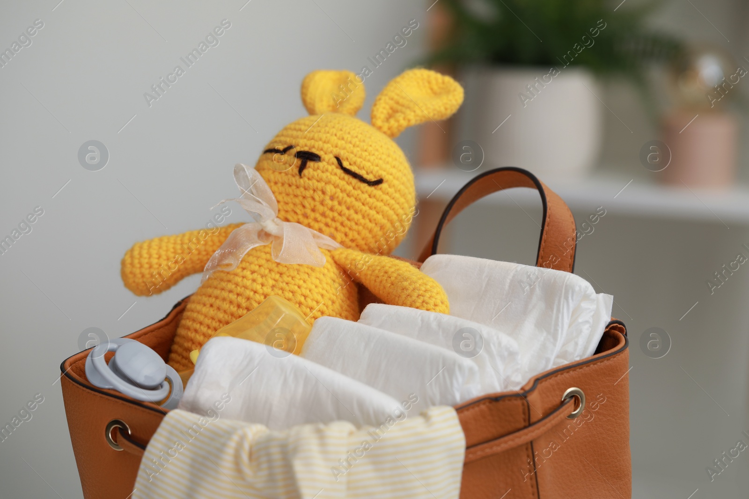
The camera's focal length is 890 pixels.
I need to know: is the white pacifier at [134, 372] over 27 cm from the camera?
yep

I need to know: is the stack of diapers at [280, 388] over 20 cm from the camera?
yep

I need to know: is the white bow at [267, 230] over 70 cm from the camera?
nope

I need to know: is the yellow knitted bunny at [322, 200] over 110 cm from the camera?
nope

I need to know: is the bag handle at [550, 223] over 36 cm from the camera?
yep

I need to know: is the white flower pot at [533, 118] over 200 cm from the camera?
nope

